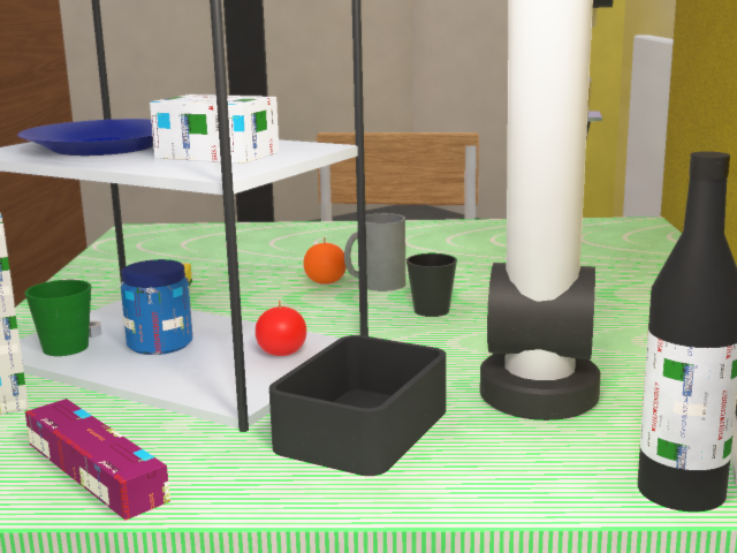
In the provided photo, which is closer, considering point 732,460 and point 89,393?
point 732,460

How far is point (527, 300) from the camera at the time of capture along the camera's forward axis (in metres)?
0.955

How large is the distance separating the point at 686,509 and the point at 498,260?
786 mm

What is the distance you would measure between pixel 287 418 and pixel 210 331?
358 mm

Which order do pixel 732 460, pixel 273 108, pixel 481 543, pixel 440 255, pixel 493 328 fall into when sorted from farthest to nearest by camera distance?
pixel 440 255 > pixel 273 108 > pixel 493 328 > pixel 732 460 > pixel 481 543

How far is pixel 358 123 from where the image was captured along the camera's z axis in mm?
1081

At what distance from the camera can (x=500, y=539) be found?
0.778m

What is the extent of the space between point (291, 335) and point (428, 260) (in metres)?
0.297

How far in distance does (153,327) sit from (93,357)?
86 mm

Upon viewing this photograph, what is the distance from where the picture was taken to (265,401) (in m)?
1.002

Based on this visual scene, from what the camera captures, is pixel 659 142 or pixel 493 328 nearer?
pixel 493 328

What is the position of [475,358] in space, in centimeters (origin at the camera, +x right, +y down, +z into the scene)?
(13.0, 10.1, 113.5)

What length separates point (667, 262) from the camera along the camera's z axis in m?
0.772

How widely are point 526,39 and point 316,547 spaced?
48.6 centimetres

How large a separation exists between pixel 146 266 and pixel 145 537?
1.434ft

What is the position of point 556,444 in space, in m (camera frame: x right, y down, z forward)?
(0.186, 0.166, 0.918)

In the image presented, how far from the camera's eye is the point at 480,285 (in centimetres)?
142.0

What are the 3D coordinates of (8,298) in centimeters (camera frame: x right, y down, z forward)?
(-38.0, 2.4, 98.1)

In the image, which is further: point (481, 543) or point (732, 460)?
point (732, 460)

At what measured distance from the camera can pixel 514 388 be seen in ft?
3.177

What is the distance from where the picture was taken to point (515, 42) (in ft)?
2.810

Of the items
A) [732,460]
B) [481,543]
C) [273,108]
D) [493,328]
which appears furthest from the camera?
[273,108]

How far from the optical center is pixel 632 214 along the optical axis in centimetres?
219.8
